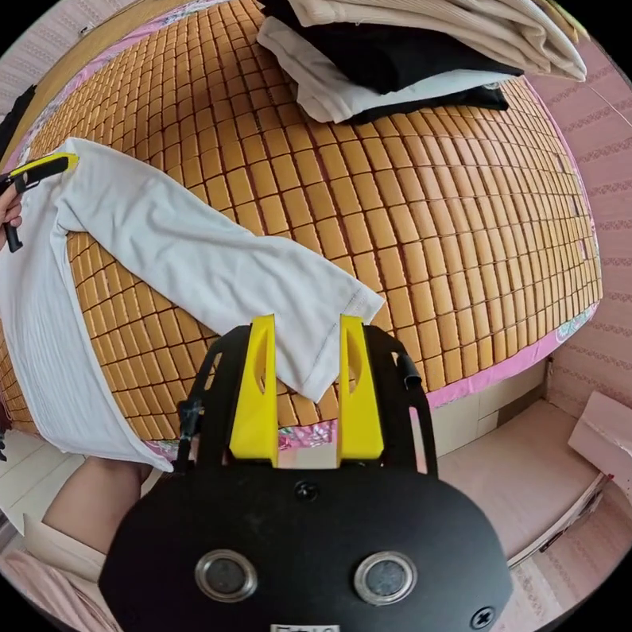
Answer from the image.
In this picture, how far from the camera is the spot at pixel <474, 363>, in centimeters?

Roughly 21.5 cm.

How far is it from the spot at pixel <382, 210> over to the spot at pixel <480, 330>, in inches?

My estimate is 6.6 in.

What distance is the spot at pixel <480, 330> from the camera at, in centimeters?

Somewhere near 21.0 cm.

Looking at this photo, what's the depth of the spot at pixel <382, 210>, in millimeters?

192 mm from the camera.

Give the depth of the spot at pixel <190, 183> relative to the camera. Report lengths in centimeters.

It's about 18.4 cm away.

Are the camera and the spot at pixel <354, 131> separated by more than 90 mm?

Yep

